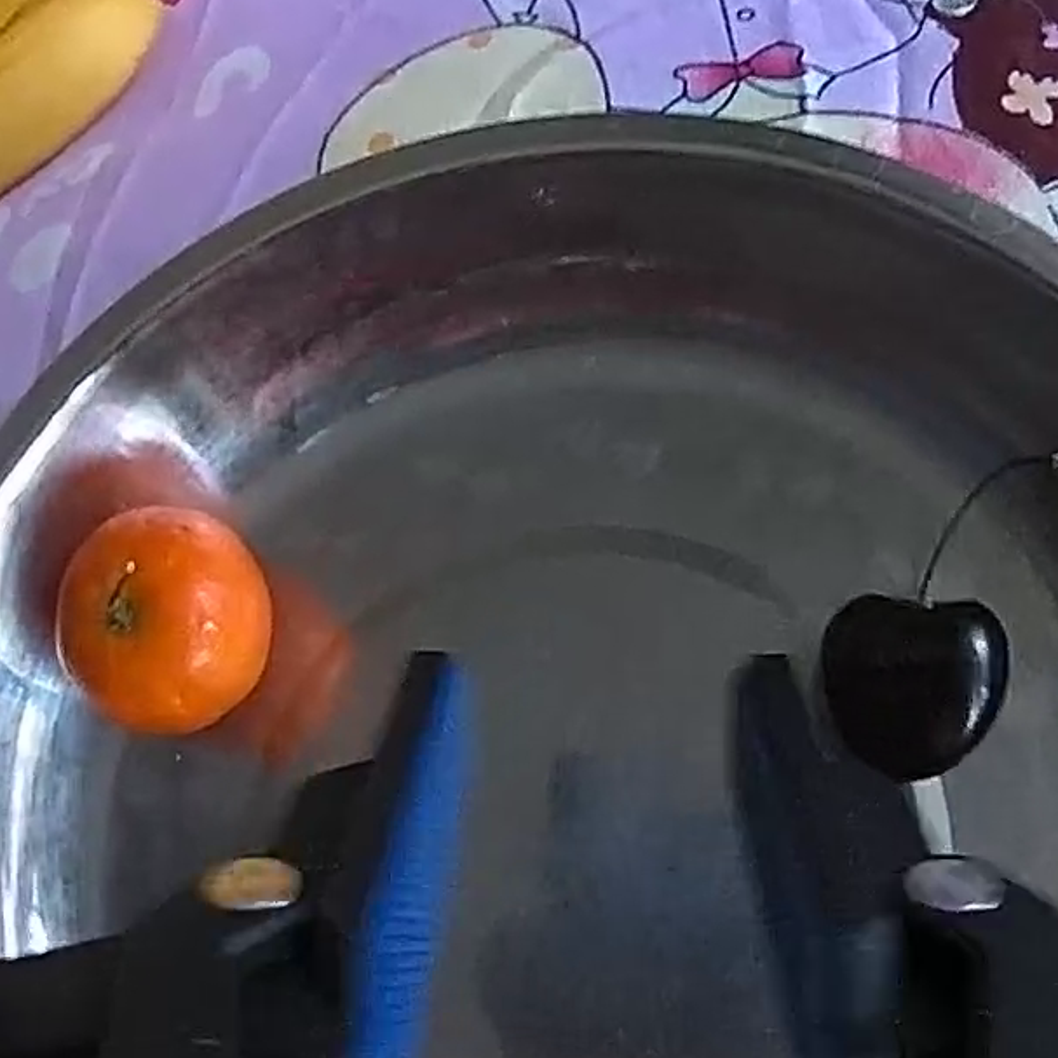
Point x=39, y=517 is 2.0 cm above the work surface.
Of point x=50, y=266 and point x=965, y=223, point x=965, y=223 is higher.
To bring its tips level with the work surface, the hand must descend 3.2 cm.
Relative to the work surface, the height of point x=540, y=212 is 1.9 cm.
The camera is 16.2 cm above the work surface.
